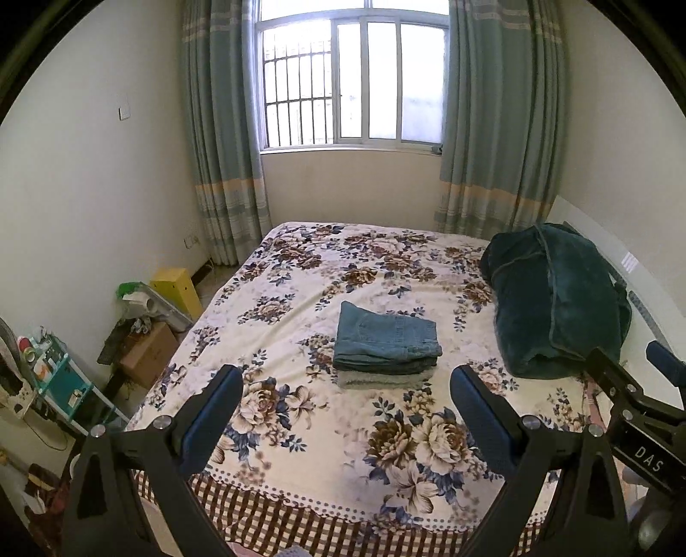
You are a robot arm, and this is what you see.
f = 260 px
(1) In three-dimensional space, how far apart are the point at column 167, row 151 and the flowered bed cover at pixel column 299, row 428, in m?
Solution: 2.084
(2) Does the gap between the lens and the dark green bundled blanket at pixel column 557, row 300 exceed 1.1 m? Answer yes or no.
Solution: no
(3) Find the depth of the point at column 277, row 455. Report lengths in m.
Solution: 0.597
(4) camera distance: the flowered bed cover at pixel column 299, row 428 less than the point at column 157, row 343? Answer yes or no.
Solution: yes
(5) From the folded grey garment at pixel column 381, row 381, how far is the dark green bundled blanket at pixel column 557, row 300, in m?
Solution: 0.671
